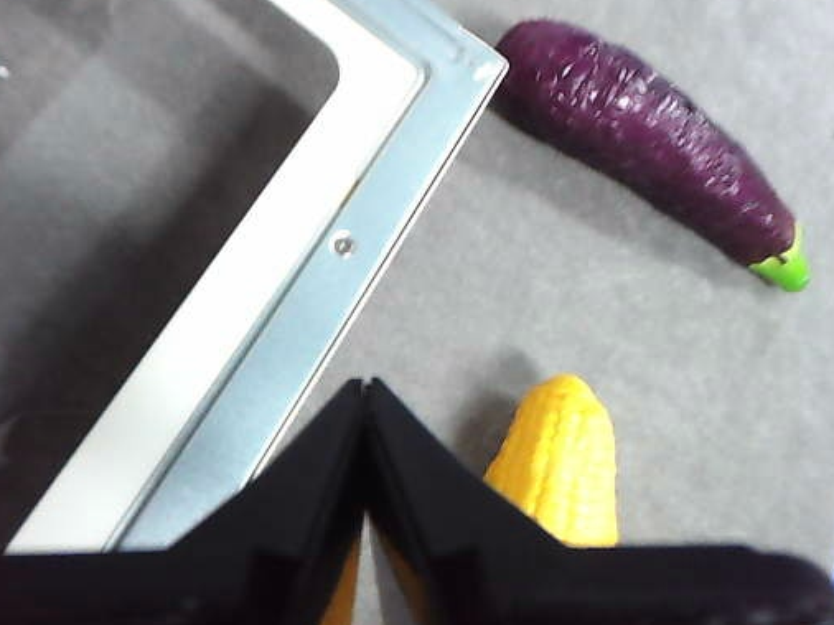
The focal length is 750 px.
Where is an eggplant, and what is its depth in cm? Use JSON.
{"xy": [645, 140], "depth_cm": 28.5}
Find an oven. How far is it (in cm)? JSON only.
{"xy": [318, 304], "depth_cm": 20.7}
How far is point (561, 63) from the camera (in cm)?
27.6
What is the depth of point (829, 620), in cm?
5.2
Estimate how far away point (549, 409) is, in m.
0.249
